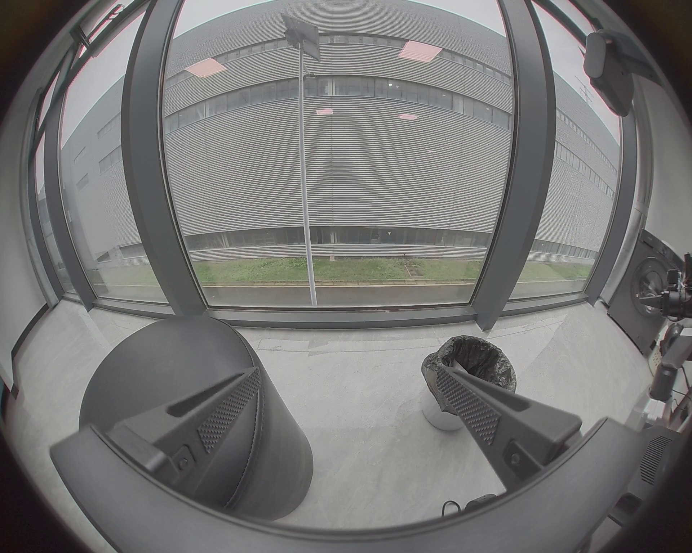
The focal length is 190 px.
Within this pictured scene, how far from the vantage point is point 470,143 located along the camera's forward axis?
52.0 centimetres

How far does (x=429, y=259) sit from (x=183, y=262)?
109.1cm

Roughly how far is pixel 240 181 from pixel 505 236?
1068mm

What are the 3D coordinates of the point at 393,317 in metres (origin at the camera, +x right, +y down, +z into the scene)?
(0.211, 0.180, 0.826)

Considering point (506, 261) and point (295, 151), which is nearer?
point (295, 151)

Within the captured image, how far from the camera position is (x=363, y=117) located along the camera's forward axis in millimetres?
491

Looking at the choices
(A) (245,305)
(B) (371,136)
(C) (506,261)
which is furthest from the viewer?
(A) (245,305)

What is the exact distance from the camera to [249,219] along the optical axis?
0.65 metres

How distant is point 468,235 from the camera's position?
0.71 meters

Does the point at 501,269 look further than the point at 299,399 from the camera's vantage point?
Yes

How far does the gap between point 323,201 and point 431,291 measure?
628 millimetres

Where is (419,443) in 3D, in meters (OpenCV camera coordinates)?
(0.211, 0.487, 0.414)

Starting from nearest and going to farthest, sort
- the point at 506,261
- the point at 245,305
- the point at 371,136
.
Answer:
the point at 371,136
the point at 506,261
the point at 245,305

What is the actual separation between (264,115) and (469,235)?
0.91m

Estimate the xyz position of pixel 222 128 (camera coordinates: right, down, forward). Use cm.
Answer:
(-44.1, -52.6, 46.9)

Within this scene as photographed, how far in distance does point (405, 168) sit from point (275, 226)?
51.8 cm

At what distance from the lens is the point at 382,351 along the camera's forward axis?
0.71 m

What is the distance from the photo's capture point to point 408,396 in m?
0.55

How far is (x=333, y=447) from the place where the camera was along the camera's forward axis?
41.6cm

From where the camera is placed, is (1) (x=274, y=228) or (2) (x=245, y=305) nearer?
(1) (x=274, y=228)

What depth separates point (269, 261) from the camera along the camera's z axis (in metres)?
0.74

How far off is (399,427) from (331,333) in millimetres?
458

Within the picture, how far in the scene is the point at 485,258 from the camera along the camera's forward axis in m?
0.75
